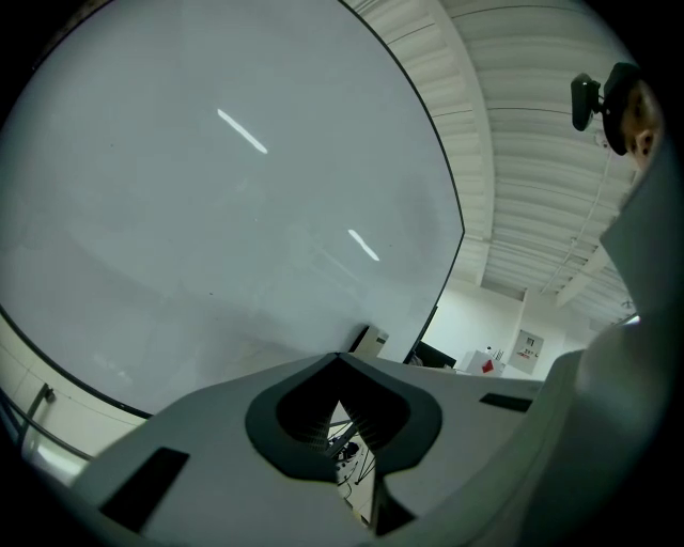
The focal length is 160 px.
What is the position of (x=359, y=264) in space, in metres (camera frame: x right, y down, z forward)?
(0.037, -0.007, 0.284)

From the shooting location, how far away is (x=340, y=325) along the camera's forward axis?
0.948 ft

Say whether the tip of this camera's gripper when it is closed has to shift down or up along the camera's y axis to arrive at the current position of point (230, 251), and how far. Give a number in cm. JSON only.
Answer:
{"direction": "up", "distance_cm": 7.2}

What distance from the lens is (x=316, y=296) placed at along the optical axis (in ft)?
0.805

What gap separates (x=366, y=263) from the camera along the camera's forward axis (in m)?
0.292

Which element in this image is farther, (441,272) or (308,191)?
(441,272)

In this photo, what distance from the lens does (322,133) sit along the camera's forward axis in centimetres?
18.9

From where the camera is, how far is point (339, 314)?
282 mm

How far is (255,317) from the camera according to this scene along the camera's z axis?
0.644 ft

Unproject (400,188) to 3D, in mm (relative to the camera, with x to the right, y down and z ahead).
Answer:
(130, -168, 308)

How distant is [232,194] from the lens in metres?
0.150

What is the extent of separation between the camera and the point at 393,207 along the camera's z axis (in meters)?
0.306

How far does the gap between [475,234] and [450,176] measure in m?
2.230

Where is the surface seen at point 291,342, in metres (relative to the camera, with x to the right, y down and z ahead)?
(-0.074, 0.117, 0.236)

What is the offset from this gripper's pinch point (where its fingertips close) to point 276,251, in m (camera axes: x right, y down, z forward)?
(-0.086, -0.074, 0.084)

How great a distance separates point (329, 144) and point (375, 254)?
0.202 metres

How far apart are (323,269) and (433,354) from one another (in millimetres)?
1521

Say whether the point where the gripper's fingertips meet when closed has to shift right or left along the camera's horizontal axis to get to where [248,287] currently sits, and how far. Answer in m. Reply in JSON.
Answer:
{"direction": "left", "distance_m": 0.119}

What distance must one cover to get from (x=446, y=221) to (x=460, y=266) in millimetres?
3123

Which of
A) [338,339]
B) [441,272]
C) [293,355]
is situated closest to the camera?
[293,355]

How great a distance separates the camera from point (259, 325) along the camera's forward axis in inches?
7.91

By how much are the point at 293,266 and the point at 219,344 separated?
0.146 meters

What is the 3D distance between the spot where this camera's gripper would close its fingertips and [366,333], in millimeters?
235

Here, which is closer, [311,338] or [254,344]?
[254,344]

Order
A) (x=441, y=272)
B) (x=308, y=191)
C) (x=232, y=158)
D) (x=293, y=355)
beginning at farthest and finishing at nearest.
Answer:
(x=441, y=272) → (x=293, y=355) → (x=308, y=191) → (x=232, y=158)

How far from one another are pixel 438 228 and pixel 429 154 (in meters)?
0.222
